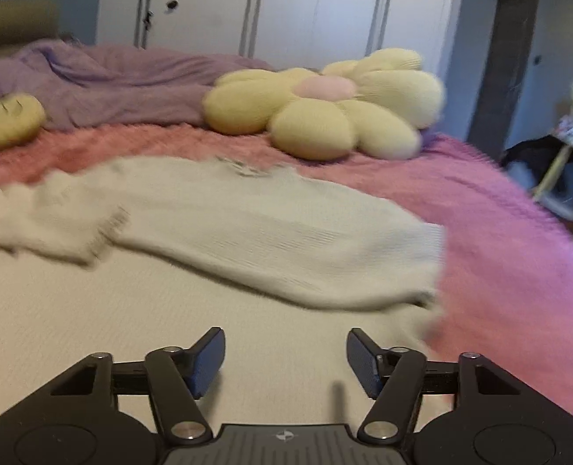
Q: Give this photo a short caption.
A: Gripper facing a cream cloth on a bed
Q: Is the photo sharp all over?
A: No, much of it looks smeared by motion blur, especially toward the left and right sides.
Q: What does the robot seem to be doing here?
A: It seems to be handling or spreading out the pale cloth in front of it, perhaps to make the bed.
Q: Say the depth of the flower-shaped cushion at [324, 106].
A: 60 centimetres
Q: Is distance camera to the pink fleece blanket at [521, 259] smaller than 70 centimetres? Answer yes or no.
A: Yes
